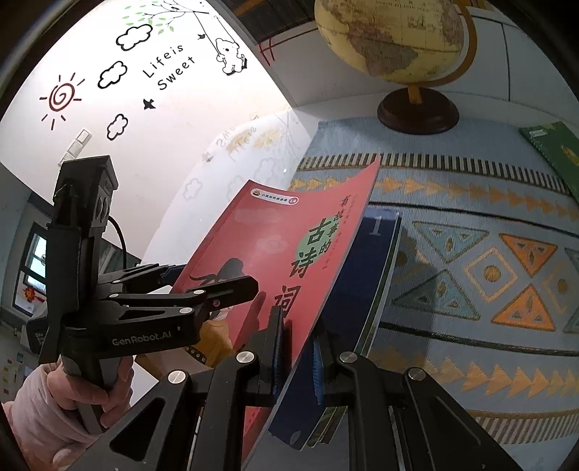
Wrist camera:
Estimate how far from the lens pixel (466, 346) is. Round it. approx. 0.13 m
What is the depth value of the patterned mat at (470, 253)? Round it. approx. 0.16 m
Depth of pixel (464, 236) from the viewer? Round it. approx. 0.17 m
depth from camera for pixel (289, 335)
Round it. approx. 0.11 m
